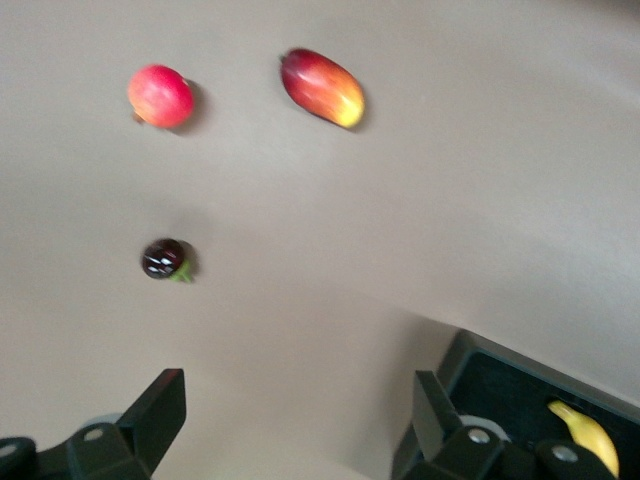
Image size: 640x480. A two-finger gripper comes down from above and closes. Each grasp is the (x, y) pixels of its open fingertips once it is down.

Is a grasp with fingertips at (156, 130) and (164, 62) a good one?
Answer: Yes

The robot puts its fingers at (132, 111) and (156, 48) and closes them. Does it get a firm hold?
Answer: No

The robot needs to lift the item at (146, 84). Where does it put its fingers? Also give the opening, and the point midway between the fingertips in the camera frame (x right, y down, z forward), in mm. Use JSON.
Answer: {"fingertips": [[150, 129], [174, 65]], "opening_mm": 90, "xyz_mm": [-216, -197, 517]}

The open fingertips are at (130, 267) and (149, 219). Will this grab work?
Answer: No

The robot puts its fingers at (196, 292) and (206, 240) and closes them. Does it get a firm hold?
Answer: No

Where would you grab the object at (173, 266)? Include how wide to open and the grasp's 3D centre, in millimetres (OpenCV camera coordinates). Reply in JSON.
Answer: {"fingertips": [[164, 231], [177, 285]], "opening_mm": 80, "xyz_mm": [-220, 21, 559]}

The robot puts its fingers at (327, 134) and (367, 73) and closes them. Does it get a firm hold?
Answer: Yes

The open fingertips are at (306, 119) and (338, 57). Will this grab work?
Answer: Yes

